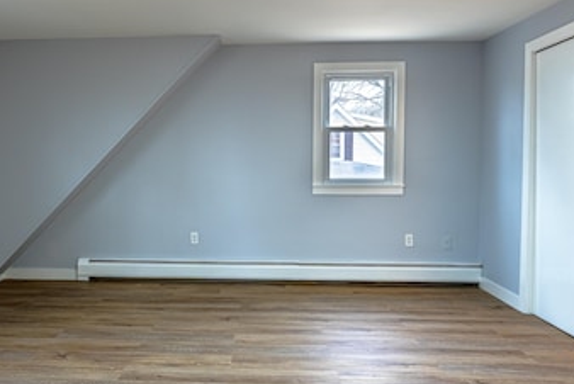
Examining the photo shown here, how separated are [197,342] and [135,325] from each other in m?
0.57

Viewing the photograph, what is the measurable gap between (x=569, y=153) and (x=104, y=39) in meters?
3.74

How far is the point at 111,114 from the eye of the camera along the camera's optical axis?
3876 mm

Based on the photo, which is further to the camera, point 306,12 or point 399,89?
point 399,89

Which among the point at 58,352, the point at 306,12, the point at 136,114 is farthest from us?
the point at 136,114

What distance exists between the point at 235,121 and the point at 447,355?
2.60 meters

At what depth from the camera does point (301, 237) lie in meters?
4.36

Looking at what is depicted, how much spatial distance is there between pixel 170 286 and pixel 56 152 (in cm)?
164

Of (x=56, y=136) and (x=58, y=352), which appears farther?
(x=56, y=136)

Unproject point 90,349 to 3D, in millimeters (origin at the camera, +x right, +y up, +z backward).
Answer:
(-1240, -984, -2680)

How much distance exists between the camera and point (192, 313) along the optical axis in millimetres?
3392

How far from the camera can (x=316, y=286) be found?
13.9 ft

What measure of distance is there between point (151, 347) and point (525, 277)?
2846 millimetres

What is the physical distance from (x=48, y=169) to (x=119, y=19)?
5.15 feet

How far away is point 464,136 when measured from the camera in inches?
173

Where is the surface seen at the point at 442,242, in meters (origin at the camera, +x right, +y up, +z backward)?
(1.42, -0.47, -4.45)

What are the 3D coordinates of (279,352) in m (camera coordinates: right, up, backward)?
(-0.07, -0.98, -2.76)

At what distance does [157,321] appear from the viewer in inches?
125

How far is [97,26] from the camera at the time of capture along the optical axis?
3484 millimetres

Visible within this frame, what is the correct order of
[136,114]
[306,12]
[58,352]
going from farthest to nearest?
[136,114], [306,12], [58,352]

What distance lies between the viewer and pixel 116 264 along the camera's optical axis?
4.17m

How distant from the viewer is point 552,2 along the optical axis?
3291 mm
